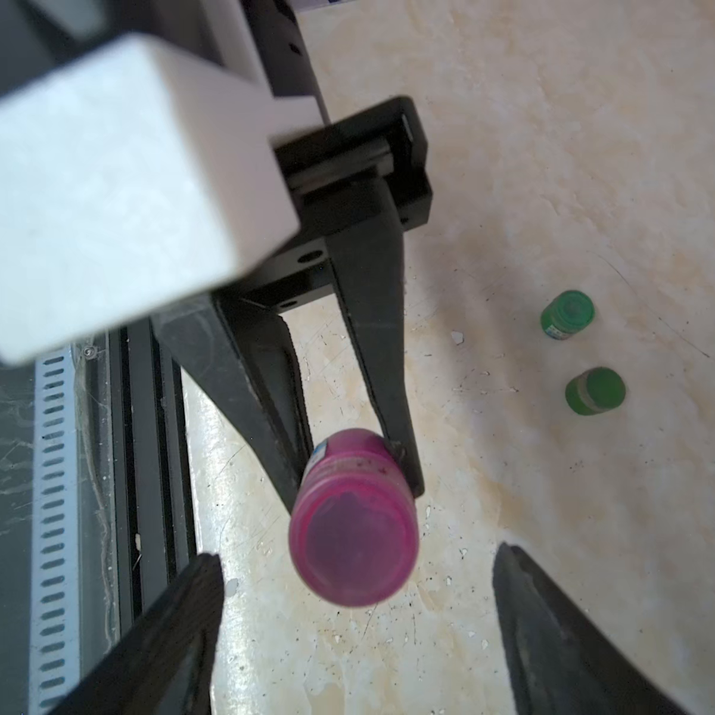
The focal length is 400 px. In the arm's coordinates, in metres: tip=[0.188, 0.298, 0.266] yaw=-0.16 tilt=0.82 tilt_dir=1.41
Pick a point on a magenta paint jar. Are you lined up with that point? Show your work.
Magenta paint jar: pixel (352, 515)
Going straight down, the gripper lands at: (358, 570)
Offset right in the picture: about -0.002 m
Offset up in the picture: about 0.012 m
Picture right, in the arm's axes = (cos(yaw), sin(yaw)) = (cos(-0.16), sin(-0.16)) = (0.987, -0.159)
Picture up, in the arm's axes = (-sin(yaw), cos(yaw)) = (0.159, 0.987)
Move = offset right * picture right + offset up * picture up = -0.002 * (0.987, -0.159) + 0.012 * (0.159, 0.987) = (0.000, 0.012) m
New position = tip + move = (0.188, 0.298) + (0.000, 0.012) = (0.188, 0.310) m
Distance to move = sqrt(0.000^2 + 0.012^2) = 0.012 m
Lined up (within 0.02 m)? 0.012 < 0.02, so yes
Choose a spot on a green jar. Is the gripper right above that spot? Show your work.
Green jar: pixel (570, 311)
Going straight down, the gripper lands at: (358, 570)
Offset right in the picture: about 0.183 m
Offset up in the picture: about 0.161 m
Picture right, in the arm's axes = (cos(yaw), sin(yaw)) = (cos(-0.16), sin(-0.16)) = (0.987, -0.159)
Picture up, in the arm's axes = (-sin(yaw), cos(yaw)) = (0.159, 0.987)
Move = offset right * picture right + offset up * picture up = 0.183 * (0.987, -0.159) + 0.161 * (0.159, 0.987) = (0.206, 0.130) m
New position = tip + move = (0.188, 0.298) + (0.206, 0.130) = (0.394, 0.428) m
Distance to move = sqrt(0.206^2 + 0.130^2) = 0.244 m
Lined up (within 0.02 m)? 0.244 >= 0.02, so no
